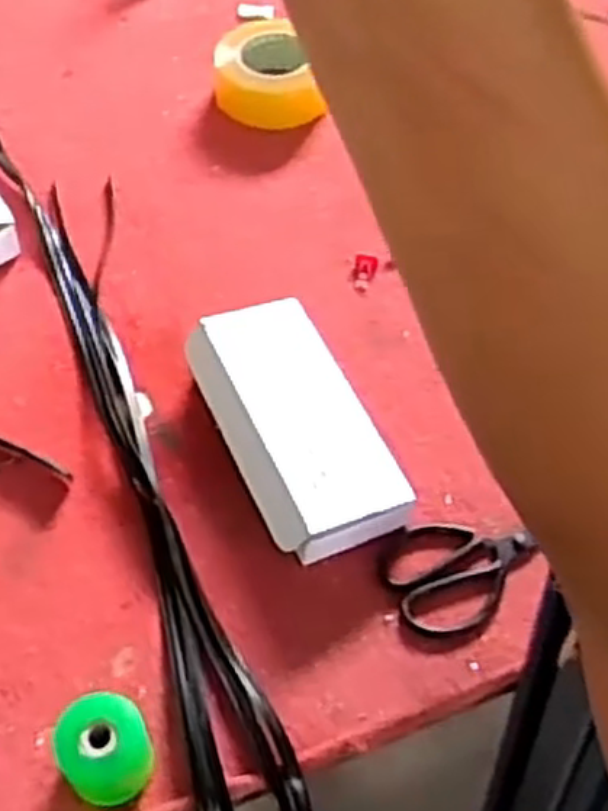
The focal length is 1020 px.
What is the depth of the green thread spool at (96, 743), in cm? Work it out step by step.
Opposite edges: (103, 691), (103, 810)
Physical size ≈ 7.8 cm
Size in pixels = 810 - 691 = 119 px
Distance = focal length × physical size / size in pixels = 1020 × 7.8 / 119 = 66.9 cm
